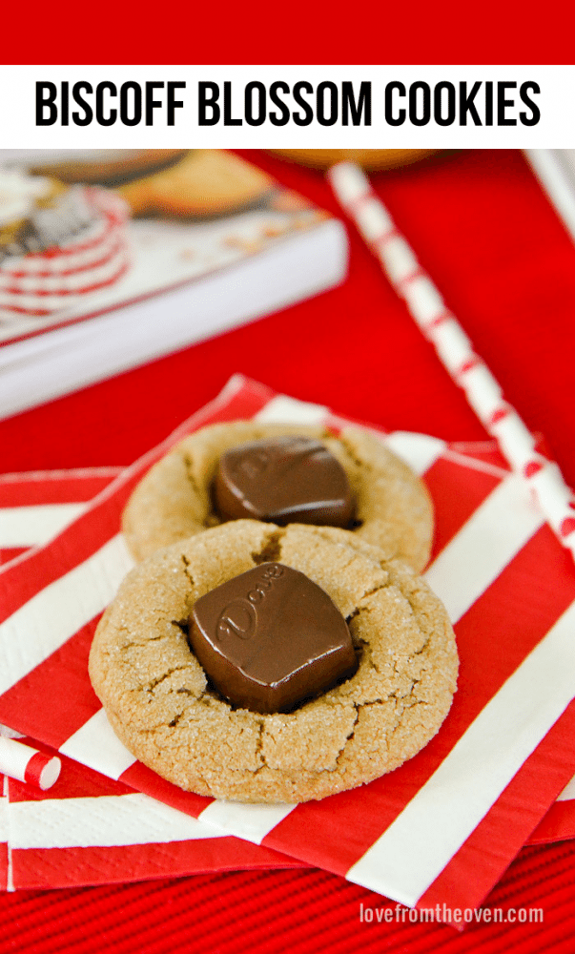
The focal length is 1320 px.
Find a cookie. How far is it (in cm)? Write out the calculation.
Pixel: (301, 735)
Edges: (90, 672), (456, 669)
Size in pixels = √((456 − 90)² + (672 − 669)²) = 366 px
Physical size ≈ 6.4 cm
Depth = focal length × physical size ÷ size in pixels = 1320 × 6.4 ÷ 366 = 23.1 cm
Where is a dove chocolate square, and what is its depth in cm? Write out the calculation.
Pixel: (271, 639)
Edges: (191, 620), (357, 662)
Size in pixels = √((357 − 191)² + (662 − 620)²) = 171 px
Physical size ≈ 2.9 cm
Depth = focal length × physical size ÷ size in pixels = 1320 × 2.9 ÷ 171 = 22.4 cm
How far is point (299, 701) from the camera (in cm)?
22.7
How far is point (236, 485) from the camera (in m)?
0.26
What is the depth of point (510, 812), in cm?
22.2
